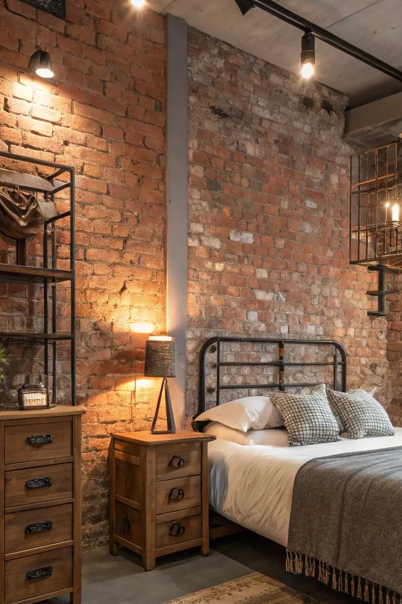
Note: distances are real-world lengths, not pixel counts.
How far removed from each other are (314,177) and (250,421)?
245cm

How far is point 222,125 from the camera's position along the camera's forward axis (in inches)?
164

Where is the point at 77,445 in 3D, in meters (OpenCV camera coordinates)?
(-0.60, 0.69, 2.54)

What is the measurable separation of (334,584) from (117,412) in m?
1.56

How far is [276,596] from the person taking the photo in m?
2.58

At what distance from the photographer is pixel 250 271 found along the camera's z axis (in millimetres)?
4311

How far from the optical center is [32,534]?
236cm

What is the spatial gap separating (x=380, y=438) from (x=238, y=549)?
130 cm

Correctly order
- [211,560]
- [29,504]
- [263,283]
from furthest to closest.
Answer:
[263,283] → [211,560] → [29,504]

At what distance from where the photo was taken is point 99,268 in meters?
3.32

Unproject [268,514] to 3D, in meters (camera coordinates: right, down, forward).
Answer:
(0.36, 1.13, 2.83)

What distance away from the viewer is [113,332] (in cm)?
335

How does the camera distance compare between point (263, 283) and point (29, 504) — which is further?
point (263, 283)

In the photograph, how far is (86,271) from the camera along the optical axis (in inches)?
128

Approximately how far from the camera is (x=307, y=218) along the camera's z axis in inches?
191

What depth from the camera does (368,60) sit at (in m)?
4.56

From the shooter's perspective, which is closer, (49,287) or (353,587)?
(353,587)

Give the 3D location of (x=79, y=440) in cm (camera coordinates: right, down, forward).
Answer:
(-59, 67, 256)

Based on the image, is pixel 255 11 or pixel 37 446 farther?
pixel 255 11

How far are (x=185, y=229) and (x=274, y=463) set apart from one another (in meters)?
1.73

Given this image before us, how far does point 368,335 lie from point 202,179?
242 centimetres

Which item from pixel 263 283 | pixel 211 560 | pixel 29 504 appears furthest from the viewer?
pixel 263 283

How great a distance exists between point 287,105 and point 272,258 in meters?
1.33
